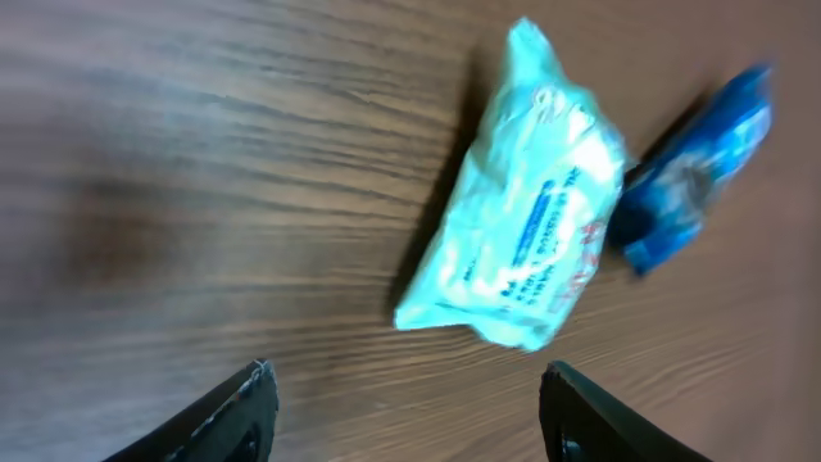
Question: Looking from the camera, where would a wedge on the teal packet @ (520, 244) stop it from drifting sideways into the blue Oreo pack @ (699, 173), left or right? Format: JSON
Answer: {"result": "right"}

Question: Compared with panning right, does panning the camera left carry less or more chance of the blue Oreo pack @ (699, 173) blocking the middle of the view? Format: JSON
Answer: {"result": "less"}

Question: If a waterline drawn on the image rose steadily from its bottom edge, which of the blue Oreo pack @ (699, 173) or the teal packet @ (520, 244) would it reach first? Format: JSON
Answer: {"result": "the teal packet"}

